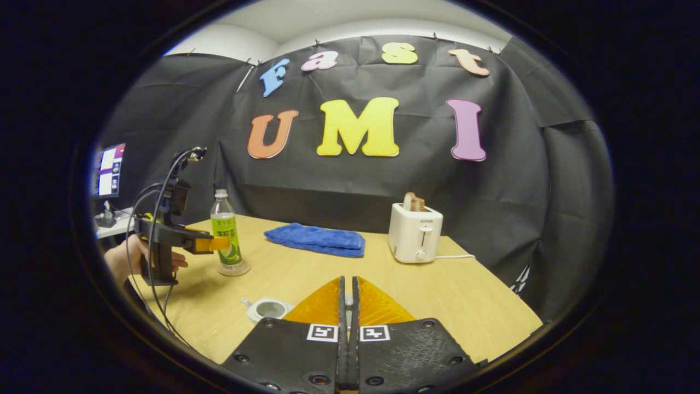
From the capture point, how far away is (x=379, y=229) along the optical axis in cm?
72.8

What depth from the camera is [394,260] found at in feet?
1.627

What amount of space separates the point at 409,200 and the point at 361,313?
1.665 ft

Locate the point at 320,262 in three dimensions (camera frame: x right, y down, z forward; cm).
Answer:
(-8.9, 19.7, 46.1)

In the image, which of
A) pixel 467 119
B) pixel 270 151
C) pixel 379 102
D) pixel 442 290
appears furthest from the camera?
pixel 270 151

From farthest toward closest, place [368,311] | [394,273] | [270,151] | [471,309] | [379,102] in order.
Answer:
[270,151], [379,102], [394,273], [471,309], [368,311]

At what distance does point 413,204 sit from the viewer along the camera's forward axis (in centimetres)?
53.6

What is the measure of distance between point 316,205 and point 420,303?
0.620 m

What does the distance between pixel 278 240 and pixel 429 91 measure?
37.02 inches

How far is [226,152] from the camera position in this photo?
839mm

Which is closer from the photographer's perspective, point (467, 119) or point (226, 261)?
point (226, 261)

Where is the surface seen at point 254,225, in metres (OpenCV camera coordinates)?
(-0.461, 0.129, 0.722)

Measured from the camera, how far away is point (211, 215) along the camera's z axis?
0.304m

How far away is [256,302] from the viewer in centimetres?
18.2

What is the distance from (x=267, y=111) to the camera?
2.689 ft

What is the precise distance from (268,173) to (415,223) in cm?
74.4

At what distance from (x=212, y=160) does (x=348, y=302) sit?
119.5cm

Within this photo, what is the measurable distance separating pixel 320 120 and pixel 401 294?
834 mm

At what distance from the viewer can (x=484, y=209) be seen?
578mm

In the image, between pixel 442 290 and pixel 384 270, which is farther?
pixel 384 270

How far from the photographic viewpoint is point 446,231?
2.177 ft

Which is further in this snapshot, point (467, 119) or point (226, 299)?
point (467, 119)

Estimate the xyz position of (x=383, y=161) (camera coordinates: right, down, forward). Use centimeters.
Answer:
(12.9, -18.6, 68.5)
